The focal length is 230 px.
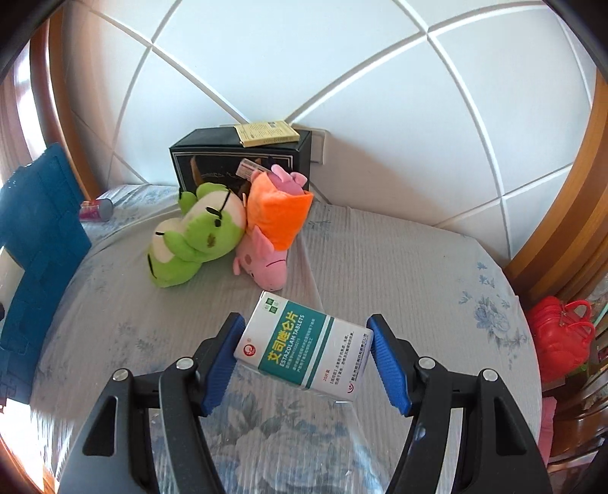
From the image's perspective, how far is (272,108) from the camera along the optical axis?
42.1cm

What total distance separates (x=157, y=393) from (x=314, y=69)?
50.0 centimetres

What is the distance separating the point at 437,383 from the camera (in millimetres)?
61

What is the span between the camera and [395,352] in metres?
0.081

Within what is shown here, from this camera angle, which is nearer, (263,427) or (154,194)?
(263,427)

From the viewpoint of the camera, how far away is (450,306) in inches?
15.23

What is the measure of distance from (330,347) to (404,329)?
317mm

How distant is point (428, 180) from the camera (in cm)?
46.3

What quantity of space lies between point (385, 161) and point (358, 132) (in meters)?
0.088

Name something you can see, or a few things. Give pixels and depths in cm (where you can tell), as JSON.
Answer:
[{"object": "orange-pink plush", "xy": [274, 227], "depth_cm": 33.4}, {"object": "pink can", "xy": [97, 210]}, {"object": "red bag", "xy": [559, 334]}, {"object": "green plush", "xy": [194, 239], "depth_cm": 30.5}, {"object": "pill box", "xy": [304, 346], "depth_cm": 9.7}, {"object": "grey flowered bedspread", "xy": [380, 258], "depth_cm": 45.9}]

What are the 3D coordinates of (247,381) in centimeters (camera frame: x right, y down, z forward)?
(-8.2, 18.1, 30.0)

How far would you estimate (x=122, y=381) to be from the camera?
0.054 m

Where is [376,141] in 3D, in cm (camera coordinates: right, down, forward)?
(15.3, -24.3, 43.2)

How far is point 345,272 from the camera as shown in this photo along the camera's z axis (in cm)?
43.3

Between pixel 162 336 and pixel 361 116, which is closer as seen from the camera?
pixel 162 336

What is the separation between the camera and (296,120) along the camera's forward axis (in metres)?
0.434

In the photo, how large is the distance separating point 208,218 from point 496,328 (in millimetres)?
574

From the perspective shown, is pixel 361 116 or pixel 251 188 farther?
pixel 361 116
